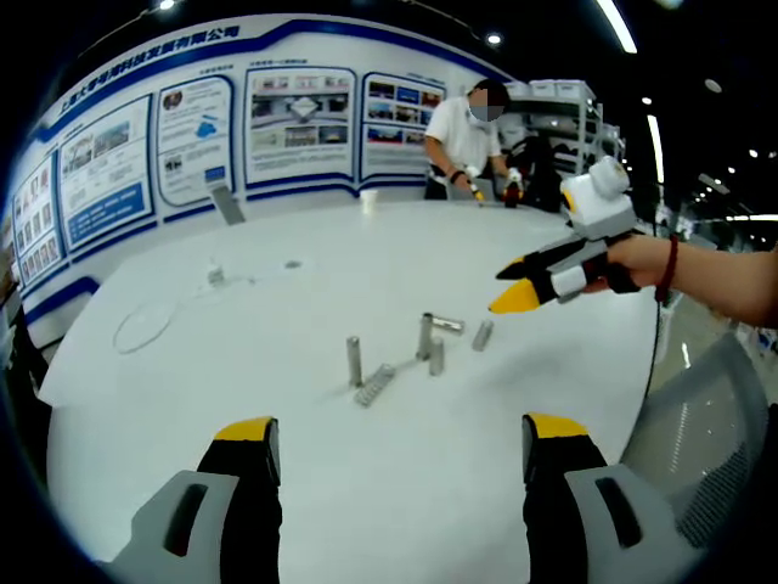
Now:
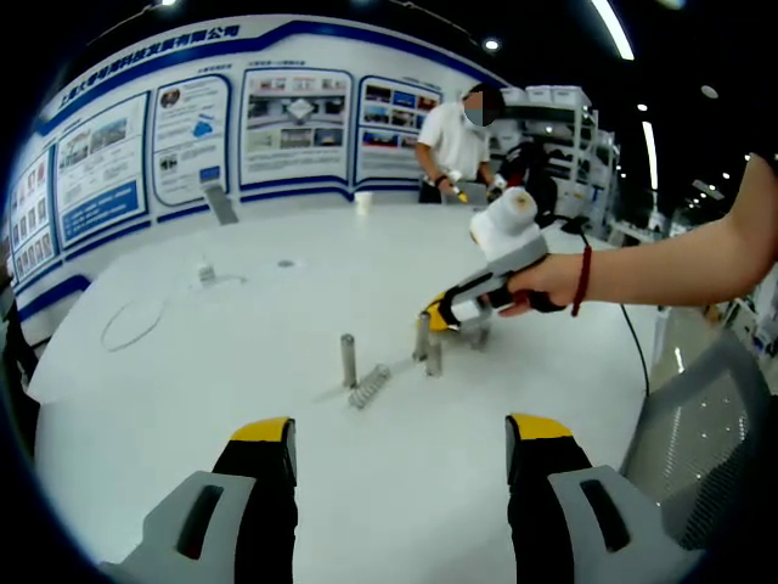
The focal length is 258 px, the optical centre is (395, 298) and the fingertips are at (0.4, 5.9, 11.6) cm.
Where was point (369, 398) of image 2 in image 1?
[374, 396]
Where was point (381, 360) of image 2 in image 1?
[385, 360]
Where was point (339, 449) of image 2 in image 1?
[345, 446]
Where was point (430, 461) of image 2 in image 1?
[433, 458]
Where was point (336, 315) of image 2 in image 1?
[342, 316]
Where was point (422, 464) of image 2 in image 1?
[425, 460]
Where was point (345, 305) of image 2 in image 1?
[351, 307]
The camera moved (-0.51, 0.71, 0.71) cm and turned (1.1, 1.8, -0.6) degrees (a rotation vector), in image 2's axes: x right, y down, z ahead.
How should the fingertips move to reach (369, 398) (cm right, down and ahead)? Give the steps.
In image 1: (374, 396)
Lens distortion: small
Corrected for the turn = (374, 396) rotated by (-1.1, -1.8, 0.6) degrees = (365, 402)
Shift in x = 365 - 369 = -4 px, too small to triangulate
Estimated depth: about 22.8 cm
Right of the camera: about -2.5 cm
Down from the camera: about 9.3 cm
Offset = (right, down, depth) - fingertips = (-2.5, 9.3, 22.8) - (0.4, 5.9, 11.6) = (-2.9, 3.4, 11.2) cm
Is that point where the fingertips would close? no
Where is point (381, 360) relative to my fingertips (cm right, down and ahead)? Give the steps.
In image 1: (385, 360)
Lens distortion: small
Corrected for the turn = (385, 360) rotated by (-1.1, -1.8, 0.6) degrees = (376, 365)
Shift in x = 376 - 381 = -5 px, too small to triangulate
Estimated depth: about 27.5 cm
Right of the camera: about -1.6 cm
Down from the camera: about 6.8 cm
Offset = (right, down, depth) - fingertips = (-1.6, 6.8, 27.5) - (0.4, 5.9, 11.6) = (-2.0, 0.9, 15.9) cm
Is that point where the fingertips would close? no
